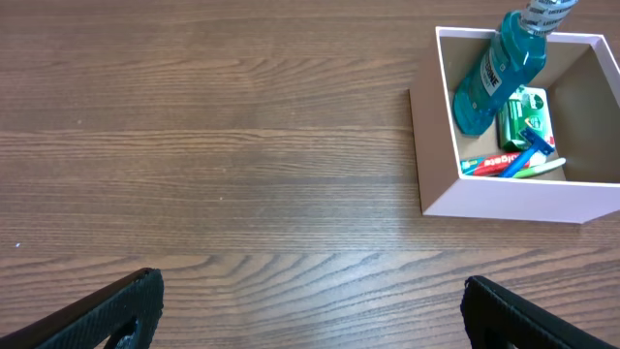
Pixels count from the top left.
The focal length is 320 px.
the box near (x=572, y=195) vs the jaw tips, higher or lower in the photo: higher
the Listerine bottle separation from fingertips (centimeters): 31.9
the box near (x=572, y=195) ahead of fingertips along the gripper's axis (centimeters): 17.8
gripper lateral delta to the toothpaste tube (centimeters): right by 21.0
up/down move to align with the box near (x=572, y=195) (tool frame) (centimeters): down by 6.9
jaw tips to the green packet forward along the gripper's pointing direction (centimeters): 31.3
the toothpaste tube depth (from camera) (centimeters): 36.7
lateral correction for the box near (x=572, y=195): right
